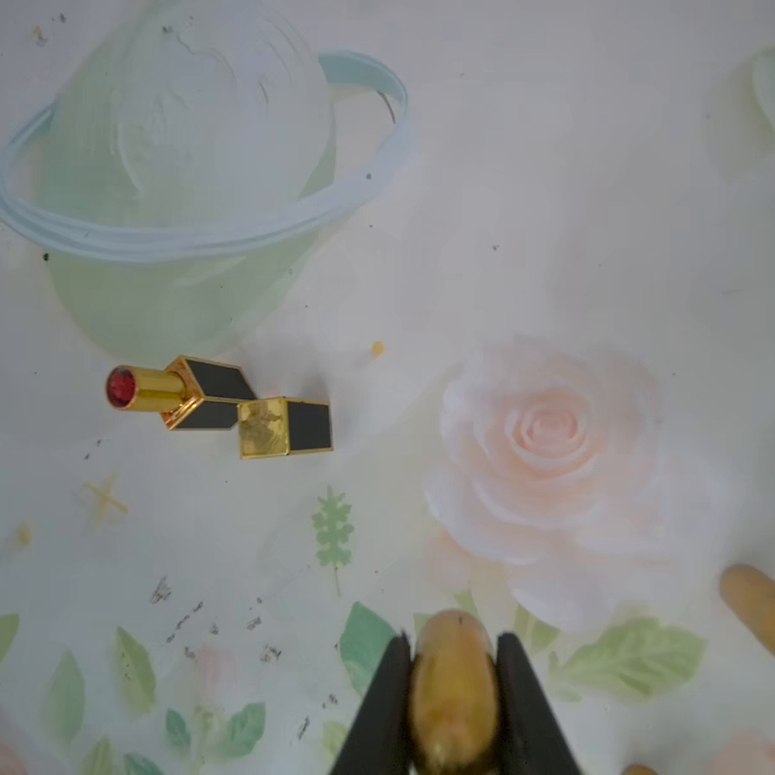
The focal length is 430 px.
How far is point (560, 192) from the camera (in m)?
0.192
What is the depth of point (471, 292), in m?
0.199
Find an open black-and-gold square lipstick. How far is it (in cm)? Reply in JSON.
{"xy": [172, 393], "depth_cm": 18.1}
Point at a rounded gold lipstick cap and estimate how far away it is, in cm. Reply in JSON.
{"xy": [451, 690], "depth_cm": 7.3}
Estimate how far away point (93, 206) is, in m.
0.252
